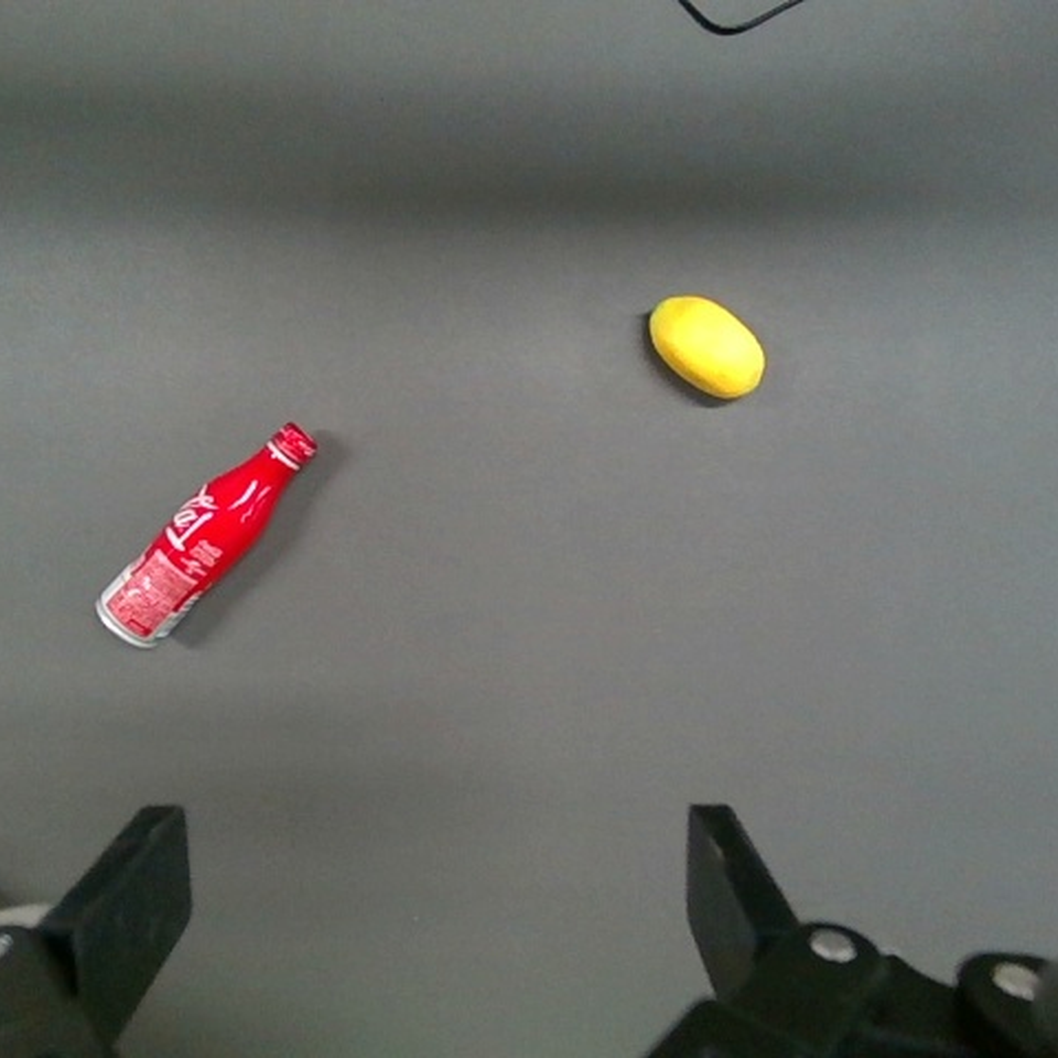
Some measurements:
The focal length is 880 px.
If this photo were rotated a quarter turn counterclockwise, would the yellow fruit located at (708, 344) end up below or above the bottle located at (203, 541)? Above.
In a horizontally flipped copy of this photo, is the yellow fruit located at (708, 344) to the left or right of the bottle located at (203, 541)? Left.
